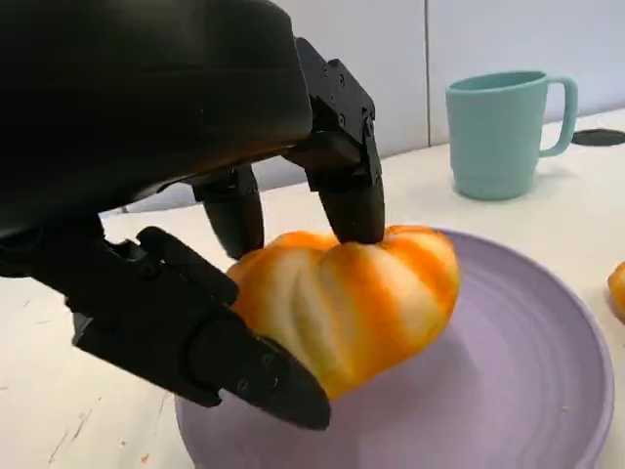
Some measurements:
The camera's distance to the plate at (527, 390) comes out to 17.8 cm.
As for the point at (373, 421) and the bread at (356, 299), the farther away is the point at (373, 421).
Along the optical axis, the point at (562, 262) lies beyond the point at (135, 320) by 18.6 cm.
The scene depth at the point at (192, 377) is 9.6 cm.
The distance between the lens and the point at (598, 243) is 28.3 cm.
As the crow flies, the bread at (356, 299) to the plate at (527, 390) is 10.2 cm.
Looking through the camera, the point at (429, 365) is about 20.7 cm away.
